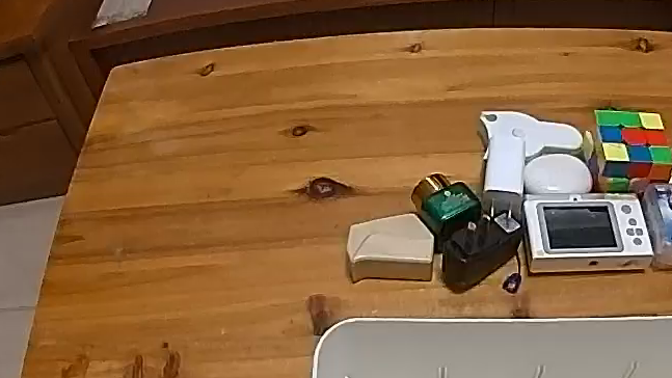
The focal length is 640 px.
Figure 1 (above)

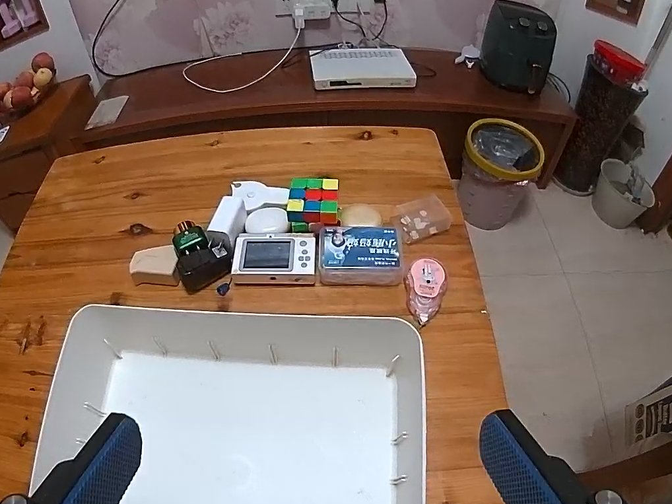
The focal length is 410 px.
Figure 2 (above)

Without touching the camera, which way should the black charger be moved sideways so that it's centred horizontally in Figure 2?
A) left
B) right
B) right
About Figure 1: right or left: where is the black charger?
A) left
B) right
B) right
